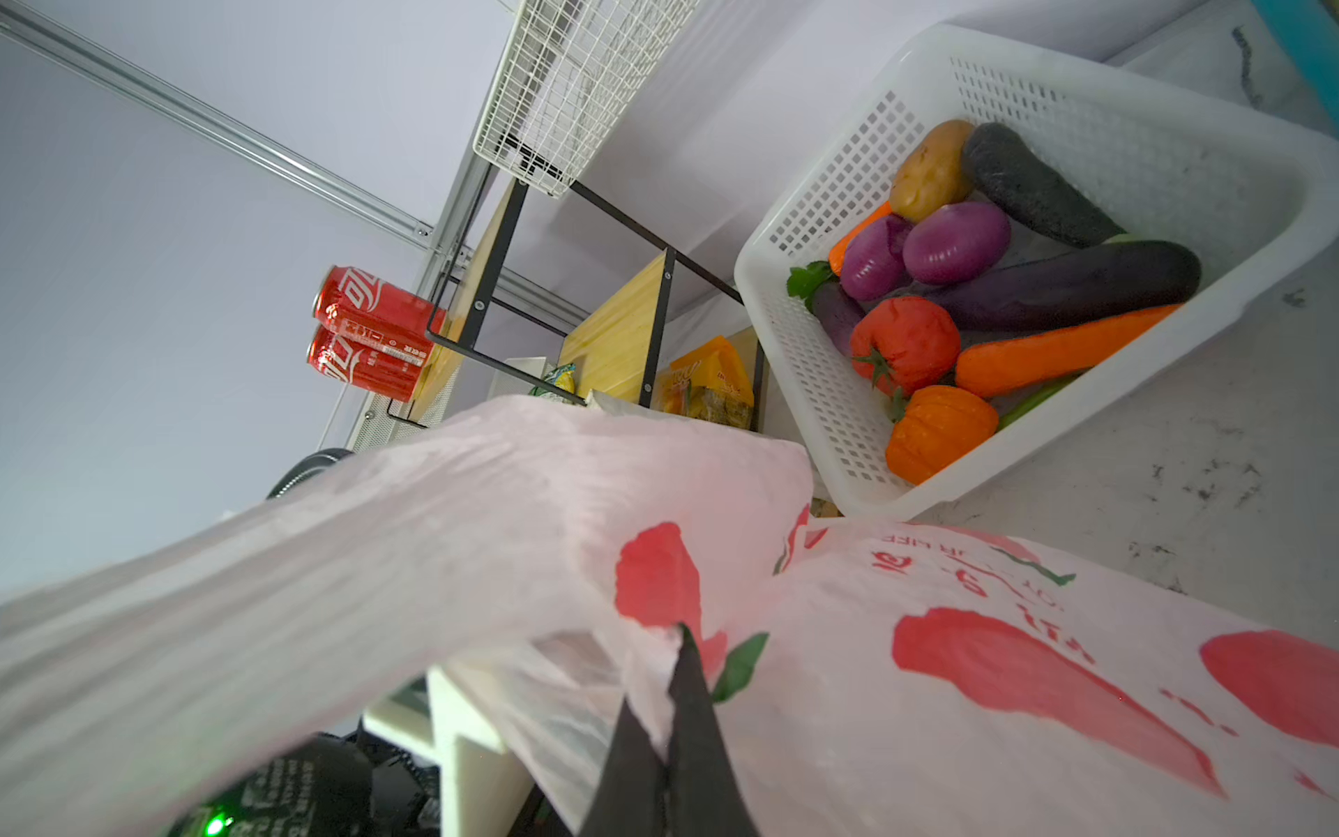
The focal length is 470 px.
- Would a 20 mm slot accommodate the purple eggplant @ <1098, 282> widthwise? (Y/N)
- N
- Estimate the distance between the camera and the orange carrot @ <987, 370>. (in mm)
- ~328 mm
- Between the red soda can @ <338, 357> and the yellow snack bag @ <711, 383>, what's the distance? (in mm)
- ~410 mm
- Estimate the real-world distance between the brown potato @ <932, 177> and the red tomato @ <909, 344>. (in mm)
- ~157 mm
